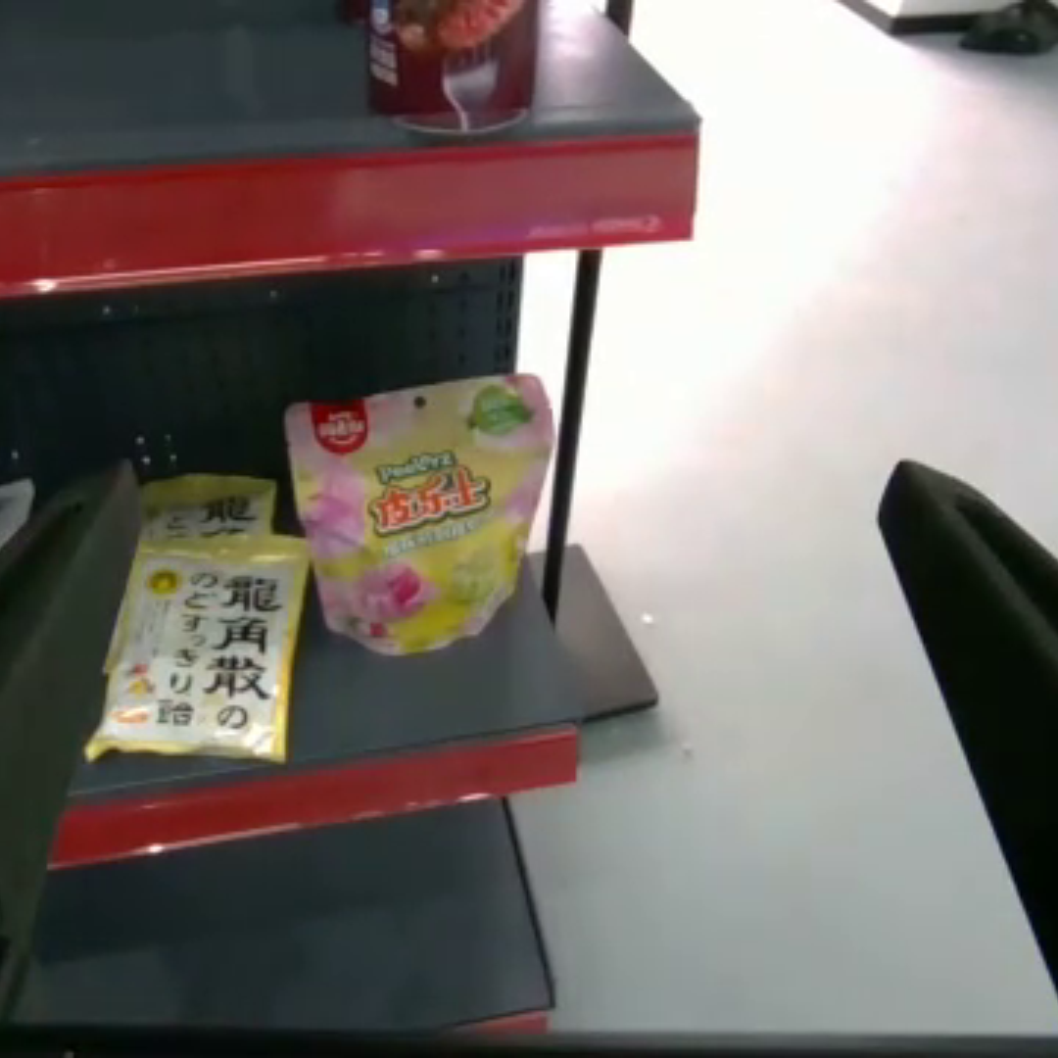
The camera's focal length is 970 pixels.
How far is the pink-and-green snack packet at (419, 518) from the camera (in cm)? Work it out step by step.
True span ≈ 16.5 cm
Edges: (303, 536), (538, 501)
Span in the image = √((538 - 303)² + (536 - 501)²) = 238 px
Depth = focal length · true span / span in the image = 970 · 16.5 / 238 = 67.2 cm
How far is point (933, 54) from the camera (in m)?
3.00
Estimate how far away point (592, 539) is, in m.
1.53
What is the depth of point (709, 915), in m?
1.10
